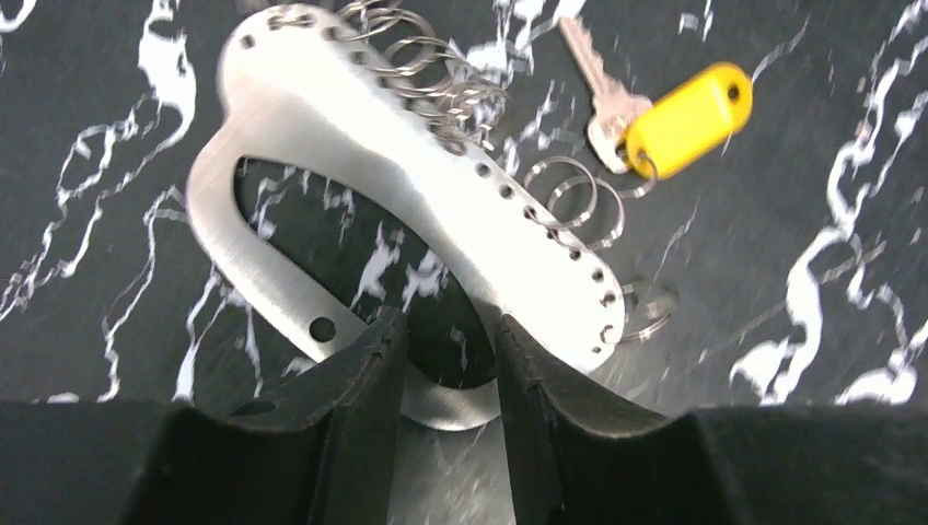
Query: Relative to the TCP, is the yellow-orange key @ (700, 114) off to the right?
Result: Yes
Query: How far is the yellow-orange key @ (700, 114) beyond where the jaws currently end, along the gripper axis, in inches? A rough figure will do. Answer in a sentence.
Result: The forward distance from the fingertips along the approach axis to the yellow-orange key @ (700, 114) is 2 in.
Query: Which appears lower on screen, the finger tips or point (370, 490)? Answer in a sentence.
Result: In the camera image, point (370, 490) appears lower than the finger tips.
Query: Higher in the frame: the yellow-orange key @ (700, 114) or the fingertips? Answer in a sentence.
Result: In the frame, the yellow-orange key @ (700, 114) appears higher than the fingertips.
